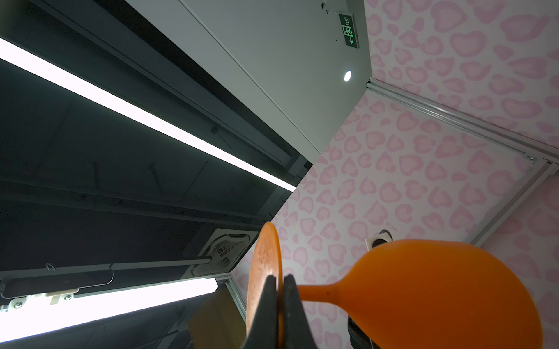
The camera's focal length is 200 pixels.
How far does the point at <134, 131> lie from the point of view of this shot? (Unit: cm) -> Approximately 201.5cm.
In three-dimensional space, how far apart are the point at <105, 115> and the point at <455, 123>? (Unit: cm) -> Approximately 248.2cm.
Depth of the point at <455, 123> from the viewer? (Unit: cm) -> Approximately 63.1cm.
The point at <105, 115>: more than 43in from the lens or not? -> Yes.
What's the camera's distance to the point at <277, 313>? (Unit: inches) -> Approximately 2.9in.
